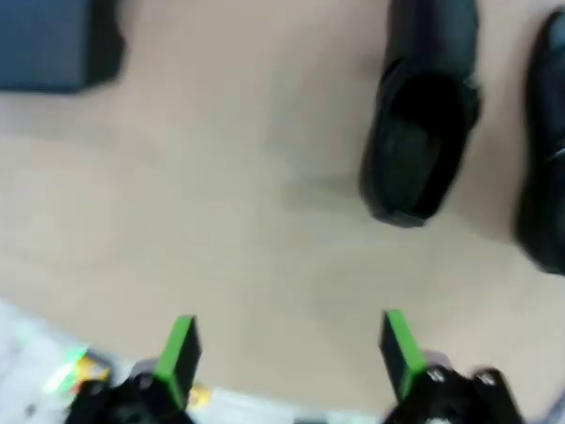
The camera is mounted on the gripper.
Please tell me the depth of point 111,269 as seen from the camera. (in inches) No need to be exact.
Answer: Approximately 15 in.
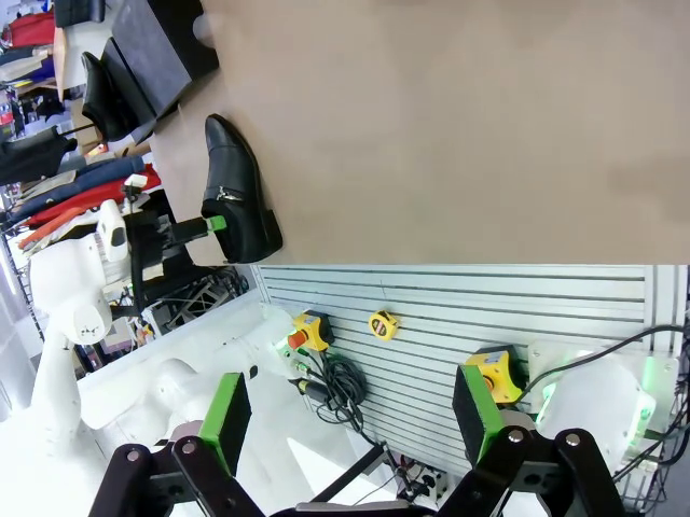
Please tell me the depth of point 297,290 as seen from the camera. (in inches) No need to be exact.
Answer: Approximately 40 in.
